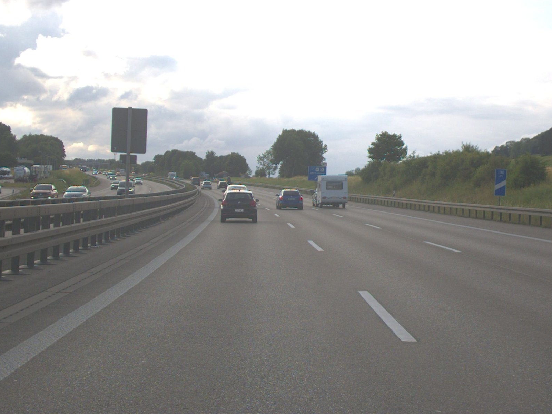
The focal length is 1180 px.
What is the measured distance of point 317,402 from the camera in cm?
845

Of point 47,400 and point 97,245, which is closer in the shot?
point 47,400

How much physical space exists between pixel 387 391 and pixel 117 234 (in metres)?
23.4

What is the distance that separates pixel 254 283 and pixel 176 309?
417 cm

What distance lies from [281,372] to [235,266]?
515 inches

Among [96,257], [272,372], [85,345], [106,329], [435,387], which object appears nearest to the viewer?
[435,387]

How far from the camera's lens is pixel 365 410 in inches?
318

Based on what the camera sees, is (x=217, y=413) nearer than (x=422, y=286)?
Yes

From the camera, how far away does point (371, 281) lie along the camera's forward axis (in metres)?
19.2

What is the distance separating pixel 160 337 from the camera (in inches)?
468

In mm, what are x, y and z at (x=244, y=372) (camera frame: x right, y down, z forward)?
(-261, 1348, 9697)

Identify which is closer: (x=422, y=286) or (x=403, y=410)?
(x=403, y=410)

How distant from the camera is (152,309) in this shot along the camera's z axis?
14.6 metres

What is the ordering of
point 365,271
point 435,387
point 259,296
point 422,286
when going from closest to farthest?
point 435,387
point 259,296
point 422,286
point 365,271

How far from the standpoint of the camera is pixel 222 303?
607 inches

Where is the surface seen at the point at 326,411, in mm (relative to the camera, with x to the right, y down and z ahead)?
(341, 1378, 8027)

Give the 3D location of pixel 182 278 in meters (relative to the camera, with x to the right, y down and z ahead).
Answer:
(-1.56, 1.18, 19.65)

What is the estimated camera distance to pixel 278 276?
20.0 m

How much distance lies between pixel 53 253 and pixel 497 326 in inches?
452

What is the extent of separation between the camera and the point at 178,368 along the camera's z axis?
33.0 ft

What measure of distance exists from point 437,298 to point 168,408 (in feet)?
29.0

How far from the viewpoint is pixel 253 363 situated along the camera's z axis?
10276 mm

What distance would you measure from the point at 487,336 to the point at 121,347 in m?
3.82
